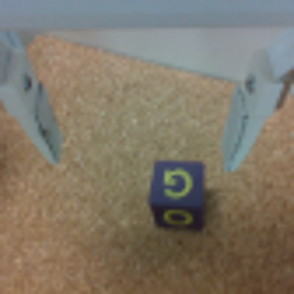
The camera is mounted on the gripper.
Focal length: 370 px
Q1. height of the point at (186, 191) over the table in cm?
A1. About 3.6 cm

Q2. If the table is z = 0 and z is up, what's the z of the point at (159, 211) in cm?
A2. About 2.4 cm

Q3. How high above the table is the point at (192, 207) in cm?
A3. About 3.3 cm

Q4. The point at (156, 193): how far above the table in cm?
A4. About 3.6 cm

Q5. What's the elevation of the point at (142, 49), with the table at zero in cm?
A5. About 0.0 cm

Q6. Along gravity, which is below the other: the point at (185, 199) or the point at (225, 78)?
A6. The point at (225, 78)

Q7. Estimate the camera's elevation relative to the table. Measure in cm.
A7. About 24.3 cm

